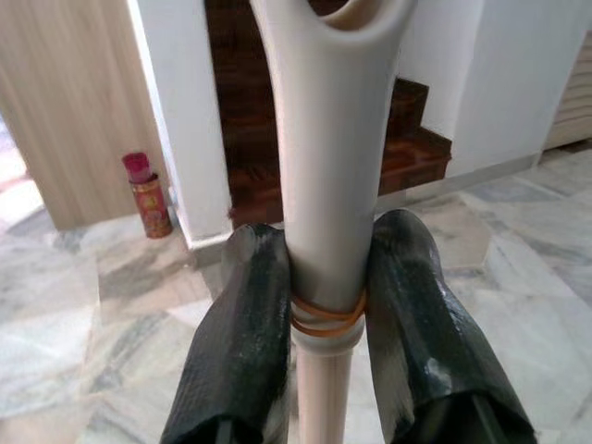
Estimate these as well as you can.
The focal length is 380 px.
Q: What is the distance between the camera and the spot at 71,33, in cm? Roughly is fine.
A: Approximately 113 cm
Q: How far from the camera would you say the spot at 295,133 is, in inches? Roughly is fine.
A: Approximately 3 in
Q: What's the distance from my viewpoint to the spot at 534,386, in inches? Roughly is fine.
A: Approximately 34 in
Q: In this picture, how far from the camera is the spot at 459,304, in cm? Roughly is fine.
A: Approximately 7 cm
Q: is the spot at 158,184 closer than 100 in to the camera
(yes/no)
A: Yes
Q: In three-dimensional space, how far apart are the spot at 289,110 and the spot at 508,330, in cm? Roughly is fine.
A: Approximately 111 cm
